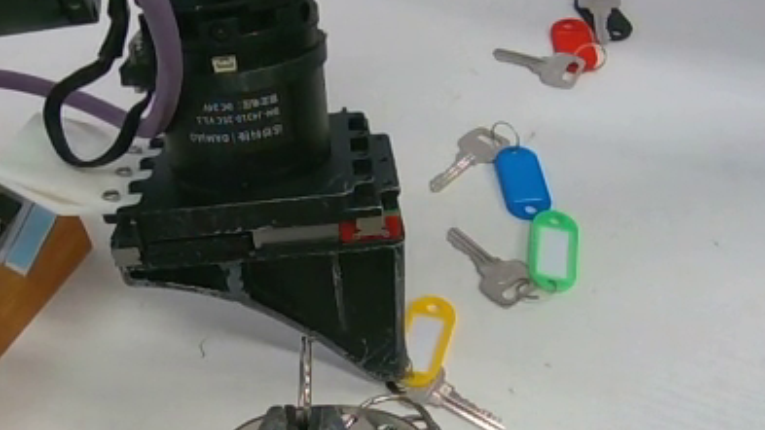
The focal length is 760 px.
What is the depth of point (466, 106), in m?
0.423
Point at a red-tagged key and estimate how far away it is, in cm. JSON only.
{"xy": [573, 37], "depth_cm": 44.1}
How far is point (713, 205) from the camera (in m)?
0.366
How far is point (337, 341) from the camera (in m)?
0.301
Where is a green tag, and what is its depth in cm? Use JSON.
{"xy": [557, 236], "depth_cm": 35.8}
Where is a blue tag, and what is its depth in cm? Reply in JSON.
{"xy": [526, 193], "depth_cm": 37.4}
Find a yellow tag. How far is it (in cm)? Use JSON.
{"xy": [431, 316], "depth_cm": 34.3}
